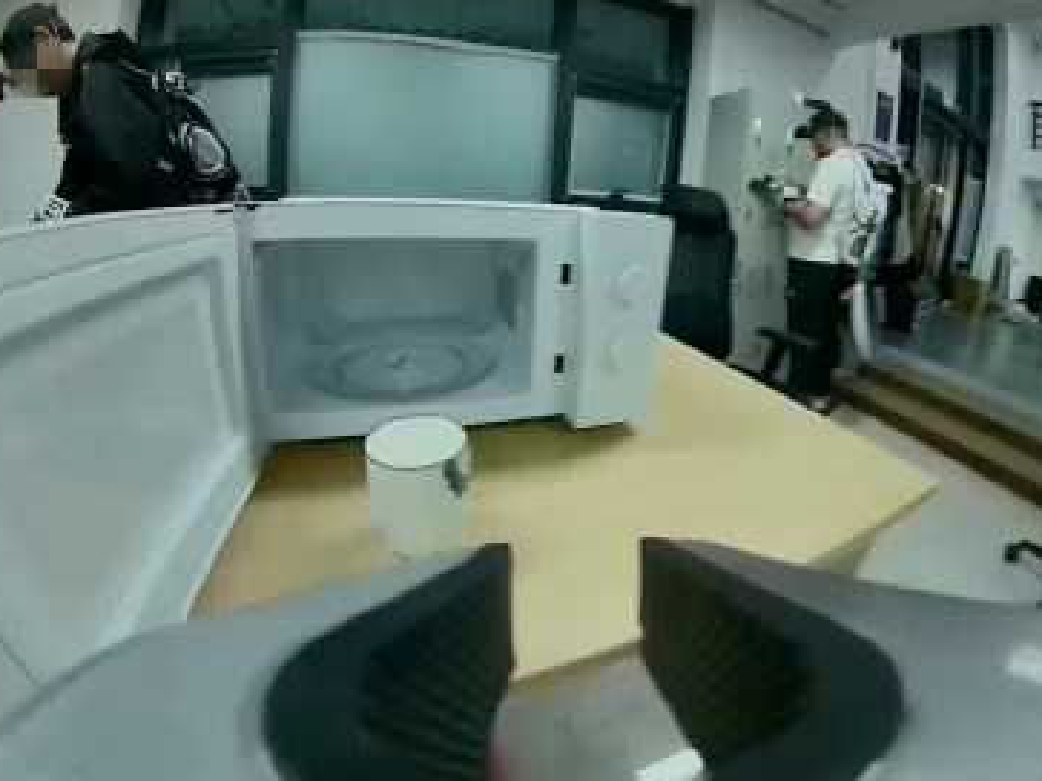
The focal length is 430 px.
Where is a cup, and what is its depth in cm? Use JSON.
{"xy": [417, 483], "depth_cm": 28.5}
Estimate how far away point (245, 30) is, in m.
1.805
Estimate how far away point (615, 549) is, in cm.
33.5
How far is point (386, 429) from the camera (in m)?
0.321
